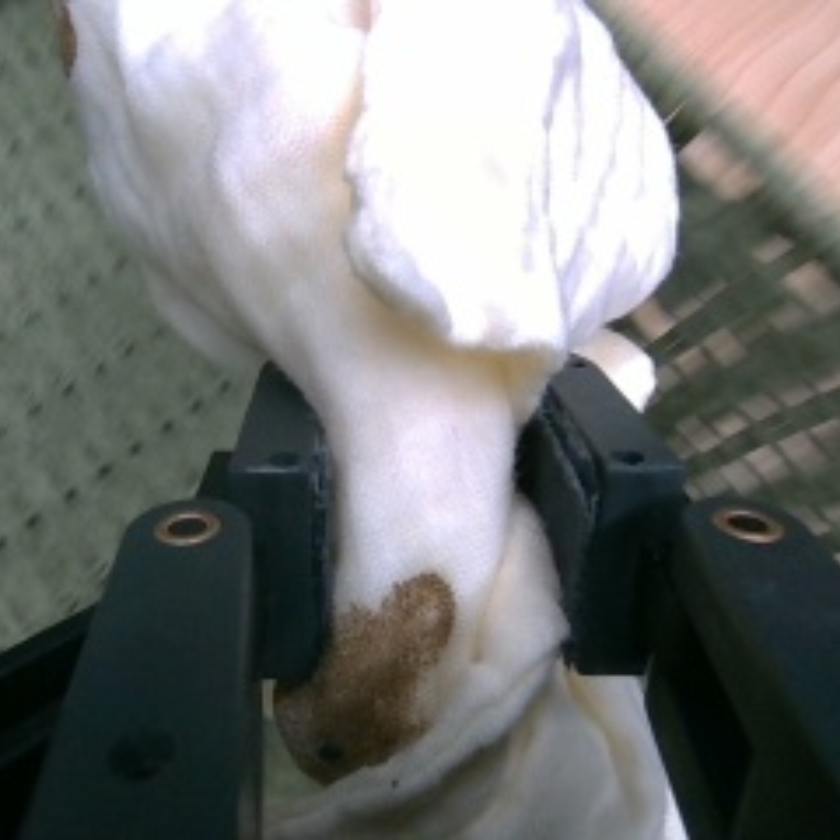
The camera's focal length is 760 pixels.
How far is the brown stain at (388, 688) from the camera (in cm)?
8.0
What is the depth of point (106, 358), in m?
0.21
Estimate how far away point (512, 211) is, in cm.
8.2
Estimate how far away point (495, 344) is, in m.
0.08
